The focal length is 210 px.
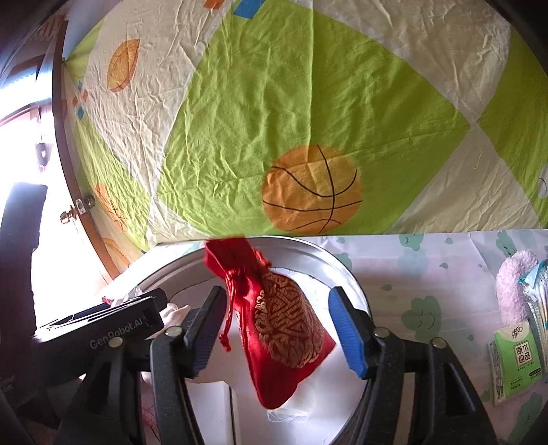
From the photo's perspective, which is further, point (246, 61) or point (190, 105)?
point (190, 105)

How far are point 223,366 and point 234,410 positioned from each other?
58 millimetres

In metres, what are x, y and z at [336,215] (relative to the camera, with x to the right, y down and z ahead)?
(0.089, -0.030, 0.303)

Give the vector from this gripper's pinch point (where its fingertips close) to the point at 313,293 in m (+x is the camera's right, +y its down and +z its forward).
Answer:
(0.040, 0.028, 0.097)

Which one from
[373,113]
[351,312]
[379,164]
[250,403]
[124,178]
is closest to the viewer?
[351,312]

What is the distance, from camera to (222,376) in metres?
0.159

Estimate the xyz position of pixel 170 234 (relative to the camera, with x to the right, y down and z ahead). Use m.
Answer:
(-0.252, -0.002, 0.455)

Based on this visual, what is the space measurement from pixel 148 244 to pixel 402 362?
616 mm

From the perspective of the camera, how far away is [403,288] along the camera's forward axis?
204mm

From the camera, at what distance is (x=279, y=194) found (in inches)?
11.73

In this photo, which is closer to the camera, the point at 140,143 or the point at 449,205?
the point at 449,205

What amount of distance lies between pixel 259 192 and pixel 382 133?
0.626 ft

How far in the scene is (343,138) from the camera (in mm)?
226

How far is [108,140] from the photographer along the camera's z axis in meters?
0.344

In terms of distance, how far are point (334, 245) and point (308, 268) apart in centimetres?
9.7

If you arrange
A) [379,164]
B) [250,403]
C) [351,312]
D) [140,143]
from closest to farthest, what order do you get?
[351,312], [250,403], [379,164], [140,143]

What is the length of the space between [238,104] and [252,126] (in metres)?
0.037

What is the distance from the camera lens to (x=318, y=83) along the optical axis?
196mm

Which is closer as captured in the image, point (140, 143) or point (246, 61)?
point (246, 61)

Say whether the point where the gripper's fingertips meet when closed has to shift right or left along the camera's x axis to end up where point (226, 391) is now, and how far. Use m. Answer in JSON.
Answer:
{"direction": "left", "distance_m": 0.038}

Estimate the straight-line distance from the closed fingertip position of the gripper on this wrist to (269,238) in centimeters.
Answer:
12.6

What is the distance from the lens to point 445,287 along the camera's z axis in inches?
6.99

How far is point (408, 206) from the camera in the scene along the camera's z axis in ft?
0.871

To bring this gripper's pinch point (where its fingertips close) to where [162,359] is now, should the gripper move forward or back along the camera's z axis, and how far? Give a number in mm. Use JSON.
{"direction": "back", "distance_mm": 73}

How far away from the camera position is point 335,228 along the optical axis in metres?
0.324

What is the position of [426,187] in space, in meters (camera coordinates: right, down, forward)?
(0.212, -0.069, 0.236)

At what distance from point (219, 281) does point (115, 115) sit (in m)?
0.425
